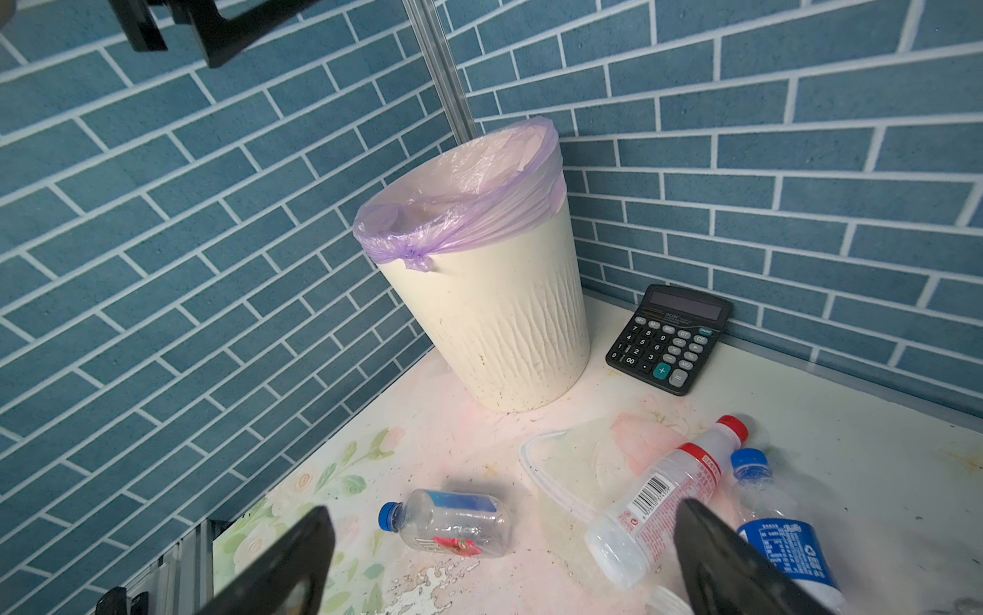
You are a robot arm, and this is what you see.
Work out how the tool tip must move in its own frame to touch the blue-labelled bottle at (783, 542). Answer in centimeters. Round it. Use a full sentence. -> Measured from the fingertips in the gripper frame, the blue-labelled bottle at (783, 542) lies 22 centimeters to the right, 18 centimeters down and 11 centimeters forward.
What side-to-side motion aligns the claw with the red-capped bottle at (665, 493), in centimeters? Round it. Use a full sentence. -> To line the gripper up with the red-capped bottle at (665, 493), it needs to move 16 centimeters to the right.
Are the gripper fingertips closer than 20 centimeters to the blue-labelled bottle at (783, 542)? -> nope
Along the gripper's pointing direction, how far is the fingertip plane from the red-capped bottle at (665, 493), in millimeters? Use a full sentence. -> The forward offset of the red-capped bottle at (665, 493) from the gripper's fingertips along the tool axis is 162 millimeters.
